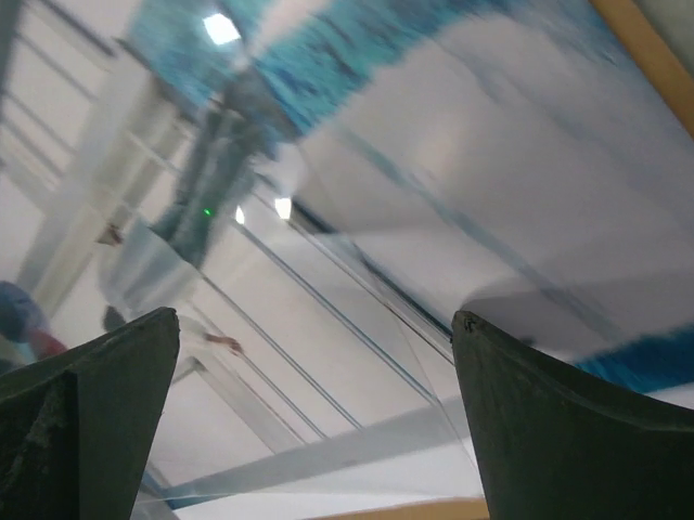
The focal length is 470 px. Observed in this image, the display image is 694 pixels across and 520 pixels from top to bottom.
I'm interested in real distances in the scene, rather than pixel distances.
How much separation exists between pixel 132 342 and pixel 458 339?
9.0 cm

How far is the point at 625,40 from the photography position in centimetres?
9.9

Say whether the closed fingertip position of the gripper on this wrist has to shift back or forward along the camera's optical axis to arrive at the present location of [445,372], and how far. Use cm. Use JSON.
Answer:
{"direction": "forward", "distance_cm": 1.9}

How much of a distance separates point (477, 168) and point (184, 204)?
4.42 inches

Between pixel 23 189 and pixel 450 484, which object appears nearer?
pixel 450 484

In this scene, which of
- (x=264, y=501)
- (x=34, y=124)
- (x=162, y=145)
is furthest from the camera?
(x=264, y=501)

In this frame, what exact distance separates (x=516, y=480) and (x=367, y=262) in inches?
3.17

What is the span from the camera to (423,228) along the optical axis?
14.2 centimetres

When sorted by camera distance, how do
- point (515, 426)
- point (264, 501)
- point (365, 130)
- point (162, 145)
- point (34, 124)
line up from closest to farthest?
1. point (515, 426)
2. point (365, 130)
3. point (162, 145)
4. point (34, 124)
5. point (264, 501)

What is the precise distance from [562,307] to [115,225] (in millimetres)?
182

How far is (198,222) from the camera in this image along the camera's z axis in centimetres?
18.3

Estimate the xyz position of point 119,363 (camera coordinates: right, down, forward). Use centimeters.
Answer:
(-5.2, 2.4, 10.5)

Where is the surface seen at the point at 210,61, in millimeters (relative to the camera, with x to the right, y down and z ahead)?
(-42, -61, 142)

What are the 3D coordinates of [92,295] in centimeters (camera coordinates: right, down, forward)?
(-13.8, 1.9, 24.9)

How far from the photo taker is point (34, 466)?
0.075 metres

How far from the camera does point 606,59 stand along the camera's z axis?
102 mm

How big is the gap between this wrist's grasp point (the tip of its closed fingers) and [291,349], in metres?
0.055

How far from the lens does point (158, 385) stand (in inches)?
5.12

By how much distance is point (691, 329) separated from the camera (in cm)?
12.5

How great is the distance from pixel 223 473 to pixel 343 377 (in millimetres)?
147

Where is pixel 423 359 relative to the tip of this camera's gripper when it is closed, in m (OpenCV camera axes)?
(0.038, 0.018, 0.021)

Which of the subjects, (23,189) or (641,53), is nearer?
(641,53)

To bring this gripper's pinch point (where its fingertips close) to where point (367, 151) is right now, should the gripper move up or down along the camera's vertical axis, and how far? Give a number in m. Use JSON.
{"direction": "up", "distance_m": 0.050}

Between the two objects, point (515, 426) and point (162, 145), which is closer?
point (515, 426)

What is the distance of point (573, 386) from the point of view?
0.279 feet

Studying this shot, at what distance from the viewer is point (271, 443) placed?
245 millimetres

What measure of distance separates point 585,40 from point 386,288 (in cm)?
9.0
